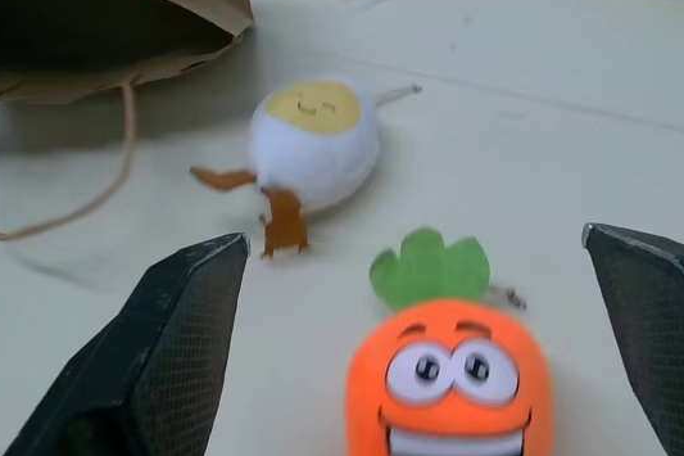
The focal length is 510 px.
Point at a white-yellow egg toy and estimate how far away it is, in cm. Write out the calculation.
Position in the image: (315, 131)
Opposite edges: (257, 109), (342, 200)
Apparent size = sqrt((342 - 257)**2 + (200 - 109)**2) = 125 px
True size ~ 5.9 cm
Depth = focal length * true size / apparent size = 510 * 5.9 / 125 = 24.1 cm
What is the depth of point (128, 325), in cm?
6.5
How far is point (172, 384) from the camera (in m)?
0.066
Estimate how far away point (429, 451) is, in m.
0.128
